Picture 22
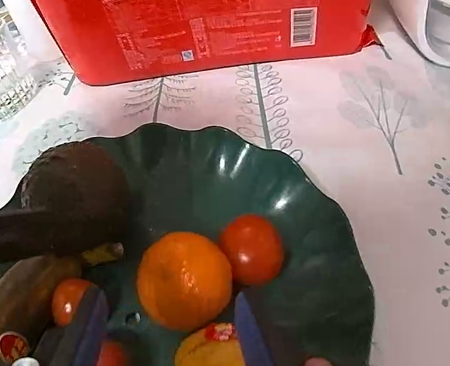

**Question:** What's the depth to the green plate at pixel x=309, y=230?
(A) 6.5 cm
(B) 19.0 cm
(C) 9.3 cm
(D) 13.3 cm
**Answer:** (B)

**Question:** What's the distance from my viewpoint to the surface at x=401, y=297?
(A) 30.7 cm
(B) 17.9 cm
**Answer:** (B)

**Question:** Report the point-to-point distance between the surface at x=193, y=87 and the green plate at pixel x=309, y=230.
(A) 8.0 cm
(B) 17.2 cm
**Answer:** (B)

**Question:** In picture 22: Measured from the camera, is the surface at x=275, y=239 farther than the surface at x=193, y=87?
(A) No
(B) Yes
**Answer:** (A)

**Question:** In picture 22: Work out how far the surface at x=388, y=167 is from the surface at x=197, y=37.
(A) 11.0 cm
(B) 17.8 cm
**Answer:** (B)

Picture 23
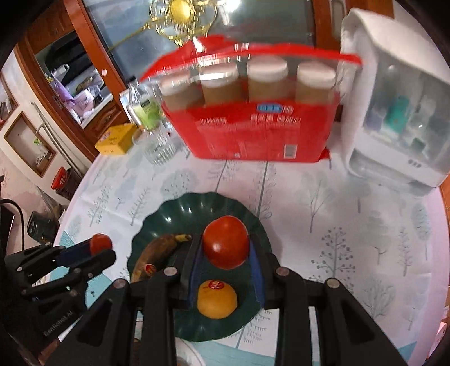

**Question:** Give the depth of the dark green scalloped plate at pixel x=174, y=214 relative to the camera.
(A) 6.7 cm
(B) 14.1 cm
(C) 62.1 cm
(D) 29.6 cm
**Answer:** (D)

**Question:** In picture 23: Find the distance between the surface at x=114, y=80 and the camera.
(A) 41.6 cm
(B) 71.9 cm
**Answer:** (A)

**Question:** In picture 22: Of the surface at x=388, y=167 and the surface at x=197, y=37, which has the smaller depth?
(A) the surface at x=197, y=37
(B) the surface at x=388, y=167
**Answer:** (B)

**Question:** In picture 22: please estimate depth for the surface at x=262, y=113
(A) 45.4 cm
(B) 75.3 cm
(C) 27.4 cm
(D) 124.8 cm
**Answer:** (C)

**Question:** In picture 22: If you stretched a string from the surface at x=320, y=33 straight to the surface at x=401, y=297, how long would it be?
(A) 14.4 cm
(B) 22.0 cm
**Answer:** (B)

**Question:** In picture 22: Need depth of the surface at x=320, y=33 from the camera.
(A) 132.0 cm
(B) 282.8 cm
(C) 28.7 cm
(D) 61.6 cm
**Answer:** (C)

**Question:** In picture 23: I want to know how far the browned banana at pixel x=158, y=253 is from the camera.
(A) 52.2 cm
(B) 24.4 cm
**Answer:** (B)

